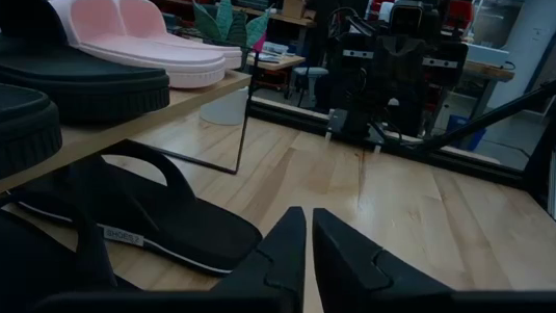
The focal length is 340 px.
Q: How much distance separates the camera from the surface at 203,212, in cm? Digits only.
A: 38
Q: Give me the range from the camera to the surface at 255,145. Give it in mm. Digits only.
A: 628
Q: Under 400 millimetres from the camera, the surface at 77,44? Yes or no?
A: Yes.
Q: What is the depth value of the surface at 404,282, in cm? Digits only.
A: 6
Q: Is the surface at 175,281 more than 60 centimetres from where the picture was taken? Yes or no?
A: No.
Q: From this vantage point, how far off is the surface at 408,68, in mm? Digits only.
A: 506
